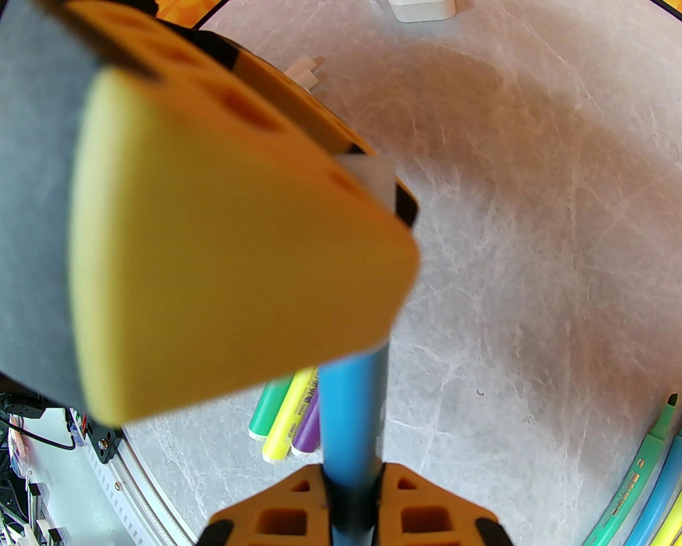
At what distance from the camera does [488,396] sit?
0.17m

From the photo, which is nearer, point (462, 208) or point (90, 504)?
point (462, 208)

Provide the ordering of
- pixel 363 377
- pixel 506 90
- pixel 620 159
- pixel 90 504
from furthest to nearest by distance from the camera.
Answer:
pixel 90 504, pixel 506 90, pixel 620 159, pixel 363 377

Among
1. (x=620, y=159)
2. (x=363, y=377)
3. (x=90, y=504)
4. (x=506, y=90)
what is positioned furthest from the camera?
(x=90, y=504)

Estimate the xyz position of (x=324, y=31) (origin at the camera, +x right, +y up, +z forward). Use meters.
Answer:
(-0.019, 0.247, 0.267)

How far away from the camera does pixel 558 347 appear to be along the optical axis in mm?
162

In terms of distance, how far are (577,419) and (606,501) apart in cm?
6.1

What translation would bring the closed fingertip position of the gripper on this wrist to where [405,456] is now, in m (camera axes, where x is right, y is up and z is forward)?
(0.032, -0.043, 0.094)

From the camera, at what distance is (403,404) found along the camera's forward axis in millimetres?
190

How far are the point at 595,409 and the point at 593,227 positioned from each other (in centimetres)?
10.0

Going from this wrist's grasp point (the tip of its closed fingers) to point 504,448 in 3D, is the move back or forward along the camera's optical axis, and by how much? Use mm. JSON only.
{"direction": "forward", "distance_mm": 73}

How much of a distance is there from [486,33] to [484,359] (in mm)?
243

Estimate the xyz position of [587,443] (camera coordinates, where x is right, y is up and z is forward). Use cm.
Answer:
(13.2, -8.1, 14.4)

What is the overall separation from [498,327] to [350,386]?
137mm

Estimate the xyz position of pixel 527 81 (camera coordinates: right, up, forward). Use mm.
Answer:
(127, 146, 187)

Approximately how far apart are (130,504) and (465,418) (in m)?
0.34

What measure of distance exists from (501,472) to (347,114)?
254 millimetres

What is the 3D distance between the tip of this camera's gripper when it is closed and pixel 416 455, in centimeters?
10.7

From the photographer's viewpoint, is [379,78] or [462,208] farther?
[379,78]

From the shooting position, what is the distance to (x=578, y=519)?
0.14 metres

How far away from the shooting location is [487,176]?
19.1 centimetres

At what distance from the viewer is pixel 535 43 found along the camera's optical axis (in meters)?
0.19

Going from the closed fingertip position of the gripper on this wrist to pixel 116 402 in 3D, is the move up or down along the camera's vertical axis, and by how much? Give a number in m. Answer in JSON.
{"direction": "up", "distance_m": 0.038}

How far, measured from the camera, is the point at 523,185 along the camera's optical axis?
182 millimetres

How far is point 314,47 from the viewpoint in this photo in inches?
10.52

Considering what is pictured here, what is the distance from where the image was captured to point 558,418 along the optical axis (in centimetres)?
15.4

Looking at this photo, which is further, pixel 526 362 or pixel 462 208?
pixel 462 208
